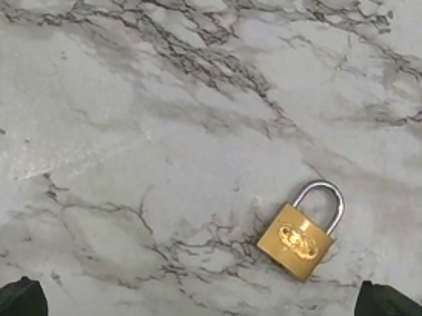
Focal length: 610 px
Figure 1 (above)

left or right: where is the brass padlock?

Right.

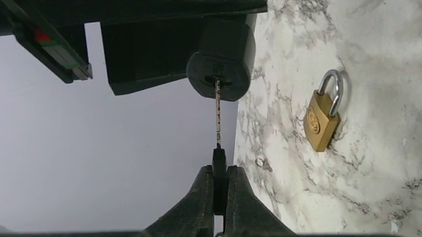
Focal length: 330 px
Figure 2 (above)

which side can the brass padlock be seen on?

Right.

